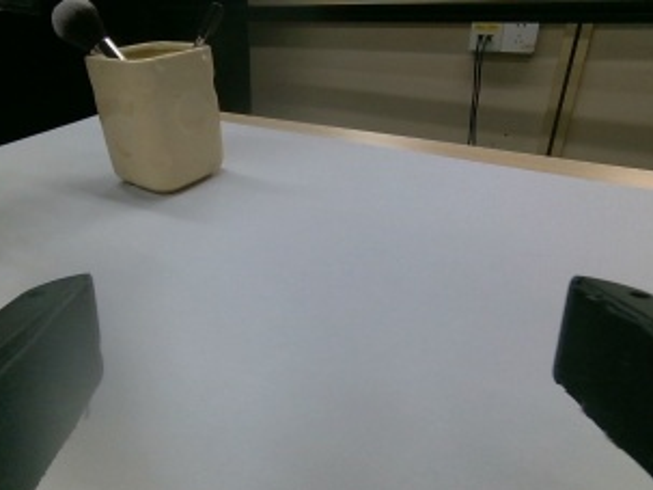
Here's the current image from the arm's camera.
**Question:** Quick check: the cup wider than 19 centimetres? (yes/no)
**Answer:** No

